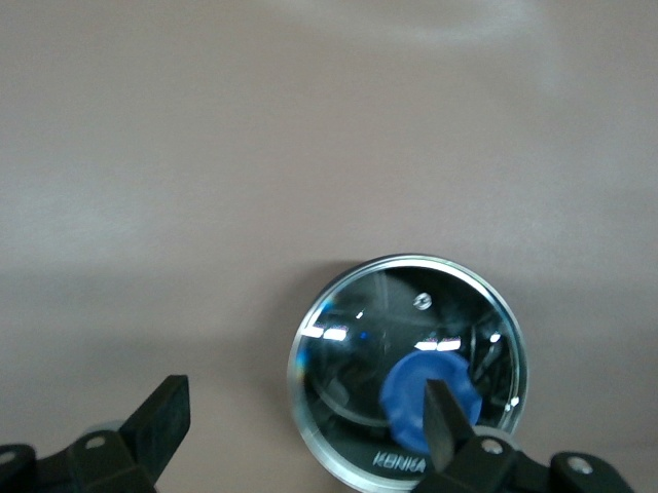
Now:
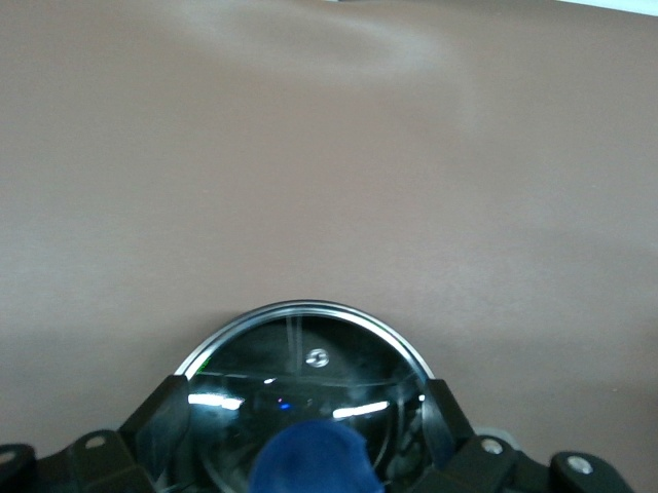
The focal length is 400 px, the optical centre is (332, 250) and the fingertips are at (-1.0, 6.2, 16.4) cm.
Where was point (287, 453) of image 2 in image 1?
[407, 377]
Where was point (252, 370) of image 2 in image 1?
[363, 310]
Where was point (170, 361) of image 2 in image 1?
[289, 302]
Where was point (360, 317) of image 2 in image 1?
[453, 269]
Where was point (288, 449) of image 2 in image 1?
[407, 374]
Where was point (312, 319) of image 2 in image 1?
[406, 269]
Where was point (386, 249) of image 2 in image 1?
[466, 206]
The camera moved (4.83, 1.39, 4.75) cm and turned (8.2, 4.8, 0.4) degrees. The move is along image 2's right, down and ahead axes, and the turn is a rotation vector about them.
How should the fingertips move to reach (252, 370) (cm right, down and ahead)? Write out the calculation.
Match in image 1: (363, 310)
Lens distortion: small
With the camera's turn undone = (363, 310) rotated by (-8.2, -4.8, -0.4) degrees = (330, 370)
Shift in x = 330 - 252 = 78 px
Pixels from centre = 330 - 332 = -2 px
Depth = (focal length * move right - pixels from centre * move ahead) / shift = (400 * 4.83 - (-2) * 4.75) / 78 = (1932 - (-9.5)) / 78 = 1941.5 / 78 = 24.9 cm
Right of the camera = (x - centre x) * depth / focal length = (252 - 332) * 24.9 / 400 = -5.0 cm
Down from the camera = (y - centre y) * depth / focal length = (370 - 250) * 24.9 / 400 = 7.5 cm
From the fingertips = (right, down, depth) - fingertips = (-5.0, 7.5, 24.9) - (-1.0, 6.2, 16.4) = (-4.0, 1.3, 8.5) cm
If I closed now, would that point be between the fingertips? no
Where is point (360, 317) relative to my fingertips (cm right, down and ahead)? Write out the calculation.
Match in image 1: (453, 269)
Lens distortion: small
With the camera's turn undone = (453, 269) rotated by (-8.2, -4.8, -0.4) degrees = (419, 325)
Shift in x = 419 - 360 = 59 px
Pixels from centre = 419 - 332 = 87 px
Depth = (focal length * move right - pixels from centre * move ahead) / shift = (400 * 4.83 - 87 * 4.75) / 59 = (1932 - 413.25) / 59 = 1518.75 / 59 = 25.7 cm
Right of the camera = (x - centre x) * depth / focal length = (360 - 332) * 25.7 / 400 = 1.8 cm
Down from the camera = (y - centre y) * depth / focal length = (317 - 250) * 25.7 / 400 = 4.3 cm
From the fingertips = (right, down, depth) - fingertips = (1.8, 4.3, 25.7) - (-1.0, 6.2, 16.4) = (2.8, -1.9, 9.3) cm
If I closed now, would that point be between the fingertips? no
